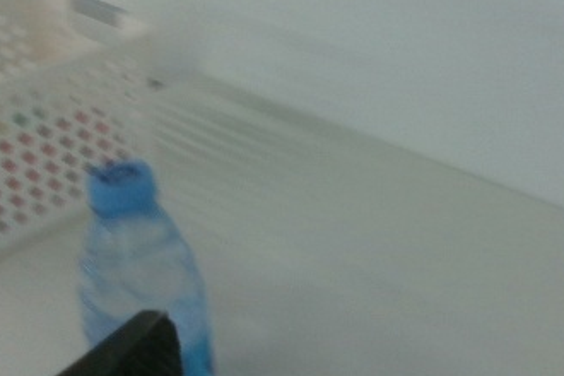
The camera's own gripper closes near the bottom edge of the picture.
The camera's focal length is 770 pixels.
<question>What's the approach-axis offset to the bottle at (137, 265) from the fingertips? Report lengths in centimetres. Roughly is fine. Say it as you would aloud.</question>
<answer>twenty-six centimetres</answer>
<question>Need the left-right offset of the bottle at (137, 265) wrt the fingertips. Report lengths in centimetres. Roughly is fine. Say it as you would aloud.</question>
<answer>left by thirteen centimetres</answer>
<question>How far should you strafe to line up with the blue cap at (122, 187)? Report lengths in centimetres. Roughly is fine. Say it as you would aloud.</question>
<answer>left by thirteen centimetres</answer>
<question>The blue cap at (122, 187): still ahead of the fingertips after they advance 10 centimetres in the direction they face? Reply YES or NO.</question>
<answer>YES</answer>
